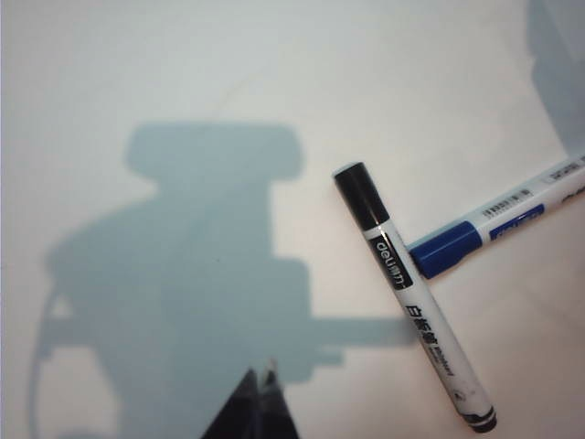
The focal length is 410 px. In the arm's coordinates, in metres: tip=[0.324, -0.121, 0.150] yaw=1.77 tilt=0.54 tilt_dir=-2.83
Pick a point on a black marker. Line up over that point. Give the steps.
Black marker: pixel (406, 303)
Where the gripper would land: (296, 300)
Offset right in the image ≈ 0.054 m
Offset up in the image ≈ 0.003 m
Image right, in the arm's axes = (cos(yaw), sin(yaw)) = (cos(1.77), sin(1.77)) = (-0.198, 0.980)
Image up, in the arm's axes = (-sin(yaw), cos(yaw)) = (-0.980, -0.198)
Move = offset right × image right + offset up × image up = 0.054 × (-0.198, 0.980) + 0.003 × (-0.980, -0.198) = (-0.014, 0.052) m
New position = tip + move = (0.324, -0.121) + (-0.014, 0.052) = (0.310, -0.069) m
Length of the move = √((-0.014)² + 0.052²) = 0.054 m
Lined up before moving (within 0.02 m)? 0.054 ≥ 0.02, so no
